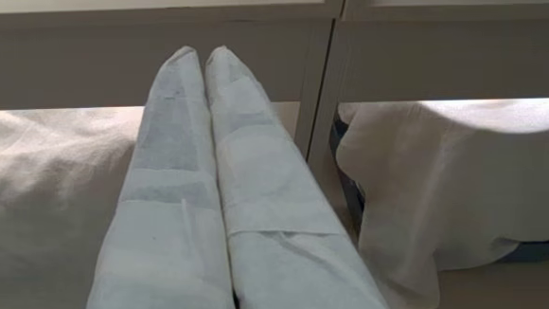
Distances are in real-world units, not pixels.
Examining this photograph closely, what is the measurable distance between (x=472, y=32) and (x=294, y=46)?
132 millimetres

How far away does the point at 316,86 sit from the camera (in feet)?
1.724

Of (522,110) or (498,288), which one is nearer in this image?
(522,110)

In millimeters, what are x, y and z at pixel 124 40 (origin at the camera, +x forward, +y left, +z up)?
(447, 112, 85)

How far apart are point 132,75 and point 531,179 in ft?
1.770

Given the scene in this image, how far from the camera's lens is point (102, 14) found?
0.429 m

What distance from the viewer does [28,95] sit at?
0.473 meters

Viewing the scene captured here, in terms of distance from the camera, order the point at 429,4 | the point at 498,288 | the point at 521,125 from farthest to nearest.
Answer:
1. the point at 498,288
2. the point at 521,125
3. the point at 429,4

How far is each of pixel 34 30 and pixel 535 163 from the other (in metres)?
0.610

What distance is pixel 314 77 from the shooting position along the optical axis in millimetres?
516

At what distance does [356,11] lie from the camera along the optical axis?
1.519 ft

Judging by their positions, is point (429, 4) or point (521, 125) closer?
point (429, 4)

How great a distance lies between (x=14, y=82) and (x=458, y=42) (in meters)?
0.347

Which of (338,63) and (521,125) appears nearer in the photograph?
(338,63)

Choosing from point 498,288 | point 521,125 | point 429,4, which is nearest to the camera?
point 429,4

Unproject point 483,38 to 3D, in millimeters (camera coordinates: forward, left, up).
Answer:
(501, -154, 89)

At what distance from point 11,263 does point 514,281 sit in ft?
2.186

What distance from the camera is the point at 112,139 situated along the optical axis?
715mm

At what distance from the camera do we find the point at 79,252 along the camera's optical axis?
750 millimetres

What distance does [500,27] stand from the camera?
1.624 ft

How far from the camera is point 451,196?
81.1 centimetres

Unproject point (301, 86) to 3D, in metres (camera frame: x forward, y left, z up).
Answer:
(0.520, -0.020, 0.056)

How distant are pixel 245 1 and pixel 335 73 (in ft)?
0.355
